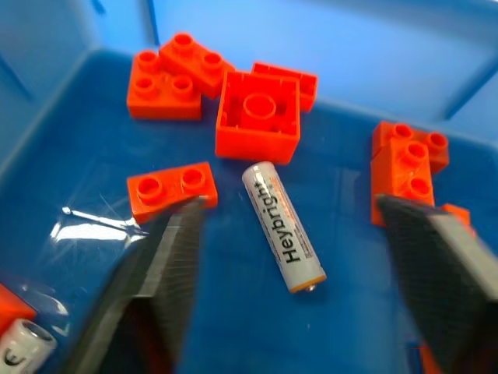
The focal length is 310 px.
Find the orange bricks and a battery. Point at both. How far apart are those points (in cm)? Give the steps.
Orange bricks: at (258, 115), depth ≈ 13.8 cm
Battery: at (283, 227), depth ≈ 12.4 cm
Difference across the image ≈ 4.9 cm
Depth difference = 13.8 - 12.4 = 1.4 cm
Total distance = √(difference across the image² + depth difference²) = √(4.9² + 1.4²) = 5.1 cm
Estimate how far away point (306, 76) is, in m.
0.148
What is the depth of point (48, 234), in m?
0.120
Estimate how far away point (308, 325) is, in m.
0.115
